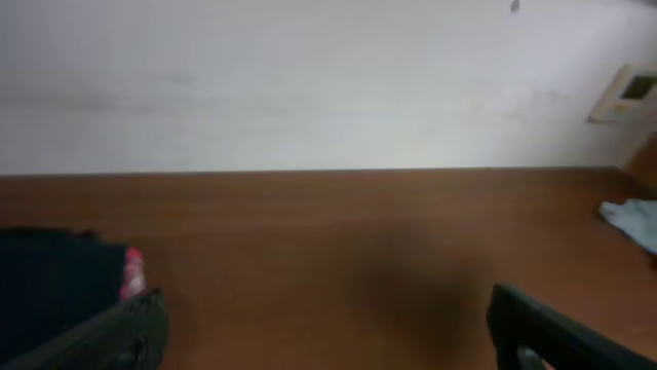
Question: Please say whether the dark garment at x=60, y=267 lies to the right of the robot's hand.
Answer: No

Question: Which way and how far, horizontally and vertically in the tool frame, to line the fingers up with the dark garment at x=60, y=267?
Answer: 26.0 centimetres to the left, 13.9 centimetres down

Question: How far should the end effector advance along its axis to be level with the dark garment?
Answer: Approx. 18.0 centimetres

